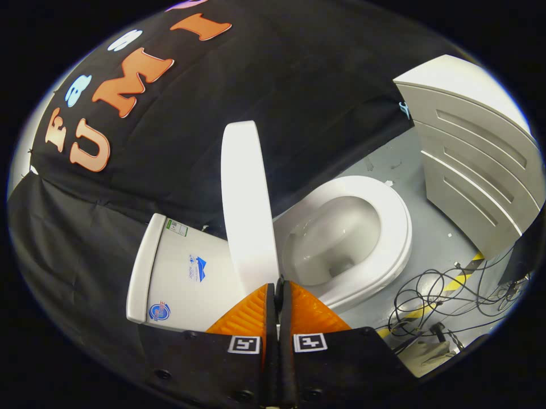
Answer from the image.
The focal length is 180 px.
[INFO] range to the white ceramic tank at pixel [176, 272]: 0.40 m.
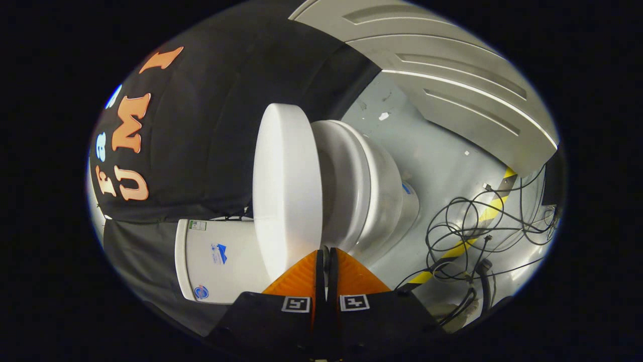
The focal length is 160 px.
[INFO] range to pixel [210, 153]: 0.78 m.
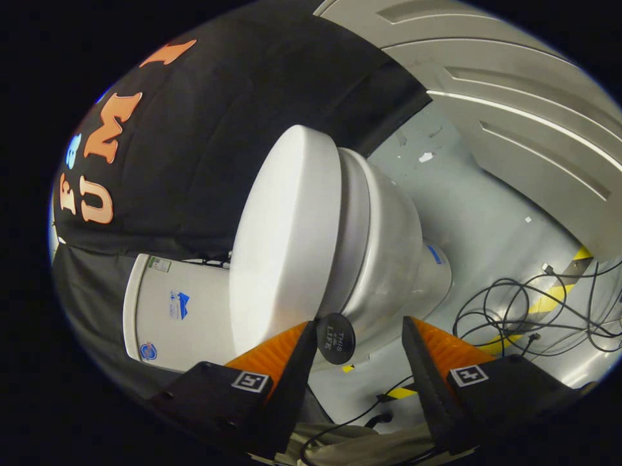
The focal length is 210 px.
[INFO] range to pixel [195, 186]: 0.95 m.
